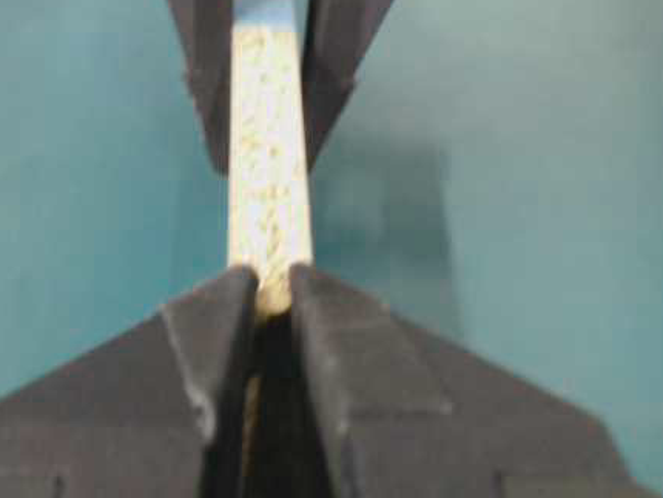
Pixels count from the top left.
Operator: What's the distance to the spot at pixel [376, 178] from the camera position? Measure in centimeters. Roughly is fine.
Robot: 22 cm.
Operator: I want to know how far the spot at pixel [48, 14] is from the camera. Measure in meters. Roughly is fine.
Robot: Somewhere near 0.25 m.
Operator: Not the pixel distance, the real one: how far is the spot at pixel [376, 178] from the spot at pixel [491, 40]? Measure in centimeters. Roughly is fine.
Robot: The distance is about 6 cm.
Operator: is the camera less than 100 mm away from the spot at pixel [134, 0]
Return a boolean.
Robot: False
